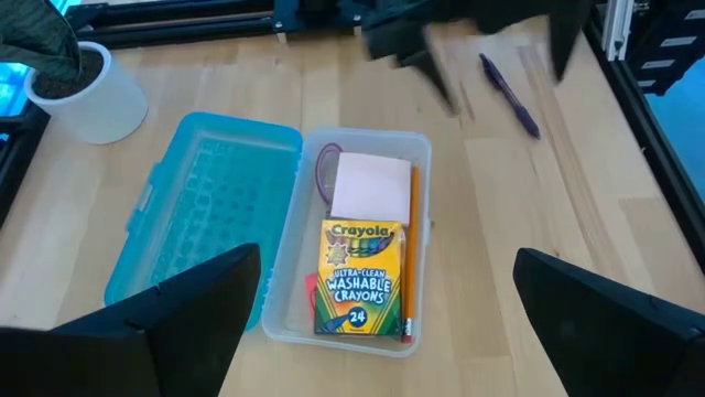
sideways offset the yellow-green crayon box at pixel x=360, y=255 vs gripper
Use a full sentence.
=> The left-right offset of the yellow-green crayon box with respect to the end effector is 0.006 meters left.
What's the depth to the yellow-green crayon box? Use a full sentence.
=> The yellow-green crayon box appears at a camera distance of 0.304 meters.
